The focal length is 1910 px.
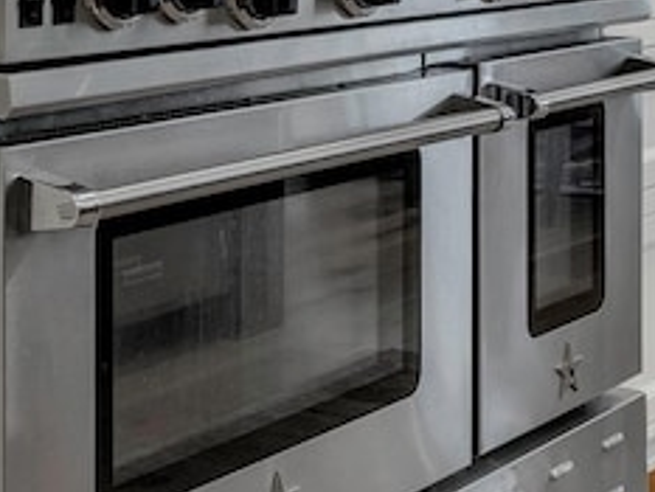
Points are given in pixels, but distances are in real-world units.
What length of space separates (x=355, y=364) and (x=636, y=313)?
0.72m

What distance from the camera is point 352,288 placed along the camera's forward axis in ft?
6.53

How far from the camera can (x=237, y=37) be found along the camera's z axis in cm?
178

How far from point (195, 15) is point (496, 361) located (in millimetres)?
713

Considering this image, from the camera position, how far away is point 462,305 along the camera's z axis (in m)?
2.17

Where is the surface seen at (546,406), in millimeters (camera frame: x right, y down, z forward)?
(273, 200, 2380)

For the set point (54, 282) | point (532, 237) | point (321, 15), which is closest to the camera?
point (54, 282)

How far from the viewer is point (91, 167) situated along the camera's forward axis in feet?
5.31

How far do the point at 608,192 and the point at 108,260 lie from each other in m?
1.04

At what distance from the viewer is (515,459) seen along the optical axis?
232cm

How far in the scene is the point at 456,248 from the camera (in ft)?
7.06

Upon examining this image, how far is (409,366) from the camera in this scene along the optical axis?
2093mm

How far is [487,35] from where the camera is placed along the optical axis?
2196 millimetres

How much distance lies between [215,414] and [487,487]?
1.82 feet

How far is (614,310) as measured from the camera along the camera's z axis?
8.34ft

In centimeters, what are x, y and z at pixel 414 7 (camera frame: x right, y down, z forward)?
(9, -26, 205)

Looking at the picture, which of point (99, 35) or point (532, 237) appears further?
point (532, 237)

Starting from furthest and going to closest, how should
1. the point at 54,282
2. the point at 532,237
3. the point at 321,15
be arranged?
the point at 532,237 > the point at 321,15 > the point at 54,282

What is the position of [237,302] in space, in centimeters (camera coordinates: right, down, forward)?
(-9, 5, 183)

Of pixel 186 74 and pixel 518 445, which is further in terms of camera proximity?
pixel 518 445

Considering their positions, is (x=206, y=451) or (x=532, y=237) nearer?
(x=206, y=451)

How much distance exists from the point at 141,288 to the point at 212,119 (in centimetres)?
17

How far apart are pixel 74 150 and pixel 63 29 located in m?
0.10
